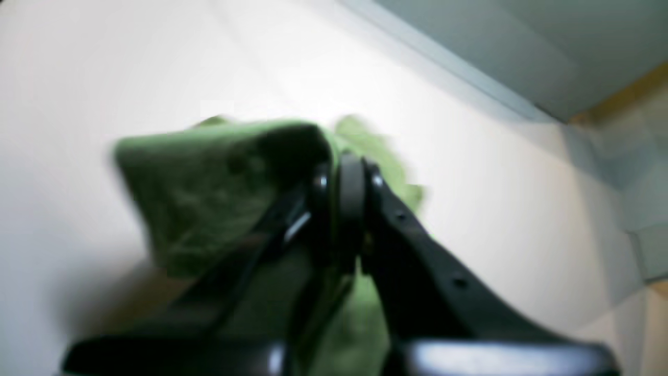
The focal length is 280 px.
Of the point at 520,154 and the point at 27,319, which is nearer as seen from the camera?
the point at 27,319

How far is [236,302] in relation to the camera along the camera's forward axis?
57mm

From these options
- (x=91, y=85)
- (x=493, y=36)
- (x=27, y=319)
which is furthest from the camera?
(x=493, y=36)

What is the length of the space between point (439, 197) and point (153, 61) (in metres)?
0.348

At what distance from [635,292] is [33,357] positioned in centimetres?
76.2

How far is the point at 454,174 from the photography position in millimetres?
391

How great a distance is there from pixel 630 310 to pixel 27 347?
0.725 meters

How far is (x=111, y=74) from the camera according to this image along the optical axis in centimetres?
25.6

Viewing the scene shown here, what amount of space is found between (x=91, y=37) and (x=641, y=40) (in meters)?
0.778

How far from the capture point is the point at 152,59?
0.278m

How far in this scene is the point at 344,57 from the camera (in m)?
0.398

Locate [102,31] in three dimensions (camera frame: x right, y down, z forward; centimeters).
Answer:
(-22.9, -15.4, 26.9)

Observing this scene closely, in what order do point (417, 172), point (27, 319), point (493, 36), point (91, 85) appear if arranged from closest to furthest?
point (27, 319), point (91, 85), point (417, 172), point (493, 36)

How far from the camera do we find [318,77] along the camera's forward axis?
36.1 cm

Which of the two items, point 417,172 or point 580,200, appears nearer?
point 417,172

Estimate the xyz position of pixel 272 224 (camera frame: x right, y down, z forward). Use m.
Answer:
(-0.019, 0.010, 0.082)

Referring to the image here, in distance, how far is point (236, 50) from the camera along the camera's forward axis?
0.326 metres

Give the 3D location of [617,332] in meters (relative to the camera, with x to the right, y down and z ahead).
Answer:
(0.412, 0.211, 0.412)

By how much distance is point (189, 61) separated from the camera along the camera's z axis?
295 millimetres

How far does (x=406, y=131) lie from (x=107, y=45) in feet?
1.110

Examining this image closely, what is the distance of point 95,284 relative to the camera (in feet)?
0.630

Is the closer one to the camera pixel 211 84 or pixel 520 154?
pixel 211 84

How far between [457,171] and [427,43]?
0.265 meters
